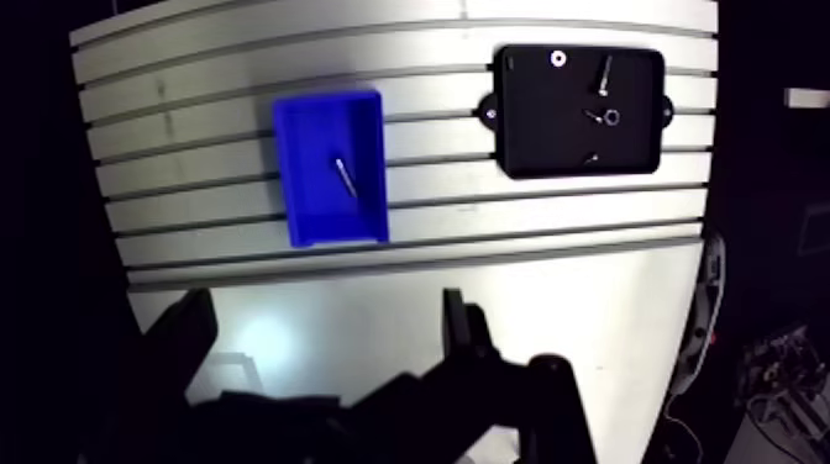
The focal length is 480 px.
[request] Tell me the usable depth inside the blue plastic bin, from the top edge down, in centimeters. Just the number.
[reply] 7
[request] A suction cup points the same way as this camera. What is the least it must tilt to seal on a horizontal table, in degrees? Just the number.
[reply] 22
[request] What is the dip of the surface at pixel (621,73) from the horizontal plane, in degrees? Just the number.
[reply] 1
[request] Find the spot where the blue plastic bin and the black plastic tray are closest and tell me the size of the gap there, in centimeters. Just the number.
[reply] 12
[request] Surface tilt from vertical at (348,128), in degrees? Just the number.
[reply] 85
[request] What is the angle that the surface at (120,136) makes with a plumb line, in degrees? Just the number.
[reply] 90
